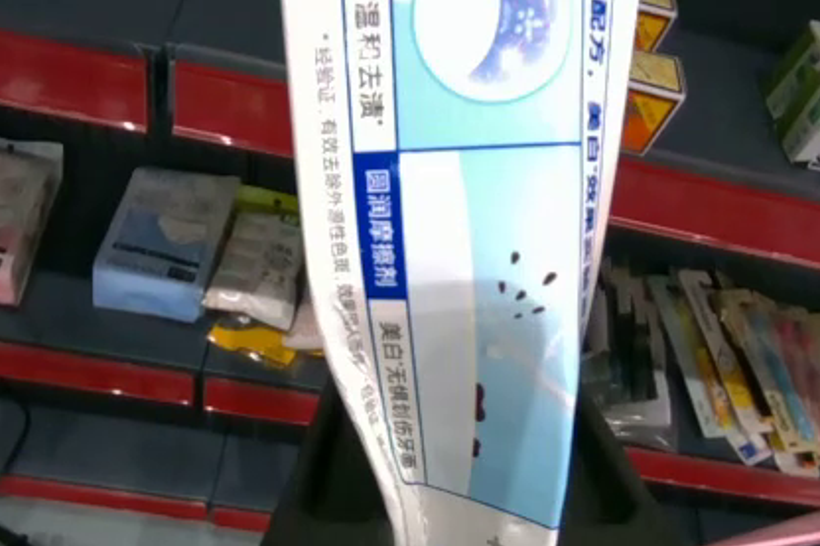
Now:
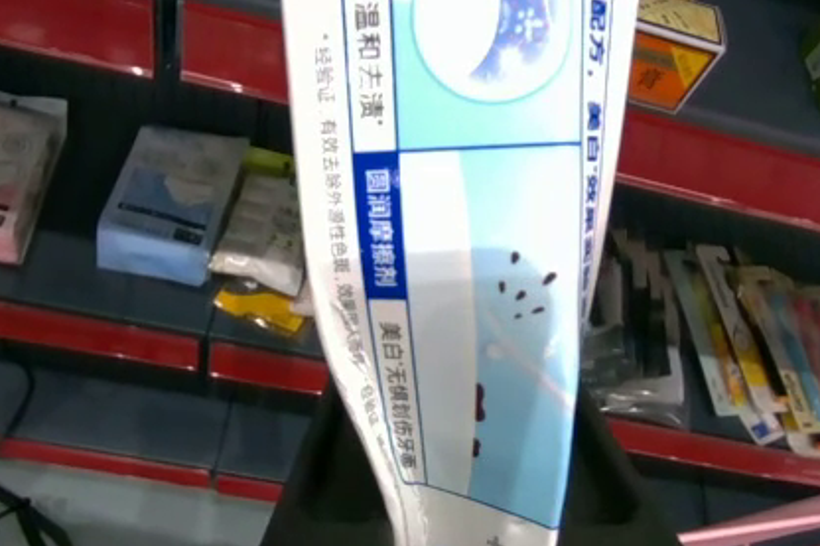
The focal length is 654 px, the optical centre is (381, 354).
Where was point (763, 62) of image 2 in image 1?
[726, 103]
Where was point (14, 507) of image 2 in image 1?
[11, 544]
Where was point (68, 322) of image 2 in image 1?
[64, 360]
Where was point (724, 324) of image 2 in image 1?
[708, 347]
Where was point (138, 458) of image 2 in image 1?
[135, 492]
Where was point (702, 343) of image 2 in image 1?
[688, 366]
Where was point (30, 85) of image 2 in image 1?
[27, 132]
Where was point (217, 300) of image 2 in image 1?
[211, 335]
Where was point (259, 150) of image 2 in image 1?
[250, 188]
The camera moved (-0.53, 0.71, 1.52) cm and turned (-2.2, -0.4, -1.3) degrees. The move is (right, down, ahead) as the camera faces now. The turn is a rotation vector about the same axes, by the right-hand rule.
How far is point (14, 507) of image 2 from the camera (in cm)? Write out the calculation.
Match in image 1: (11, 544)
Lens distortion: small
Corrected for the turn = (11, 544) rotated by (2.2, 0.4, 1.3) degrees = (17, 508)
Shift in x = 17 - 14 = 3 px, too small to triangulate
Depth ≈ 106.4 cm
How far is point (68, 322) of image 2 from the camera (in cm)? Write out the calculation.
Match in image 1: (64, 360)
Lens distortion: small
Corrected for the turn = (64, 360) rotated by (2.2, 0.4, 1.3) degrees = (70, 328)
Shift in y = 328 - 322 = 6 px, too small to triangulate
Depth ≈ 72.3 cm
